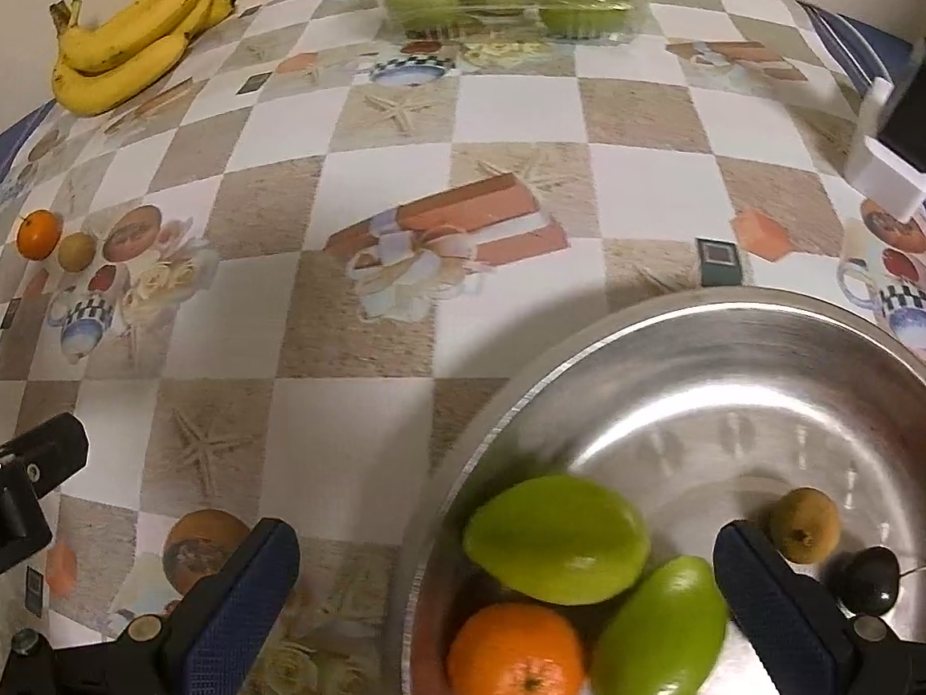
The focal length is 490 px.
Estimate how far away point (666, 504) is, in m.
0.161
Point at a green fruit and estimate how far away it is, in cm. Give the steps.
Pixel: (556, 538)
Edges: (532, 597), (584, 479)
Span in the image = √((584 - 532)² + (597 - 479)²) = 129 px
Real span ≈ 3.7 cm
Depth = focal length × real span / span in the image = 490 × 3.7 / 129 = 14.1 cm
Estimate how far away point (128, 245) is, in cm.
22.2
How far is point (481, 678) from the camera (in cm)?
11.7
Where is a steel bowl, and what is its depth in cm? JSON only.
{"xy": [703, 404], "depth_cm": 17.0}
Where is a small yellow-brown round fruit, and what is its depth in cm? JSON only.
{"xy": [806, 517], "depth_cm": 13.5}
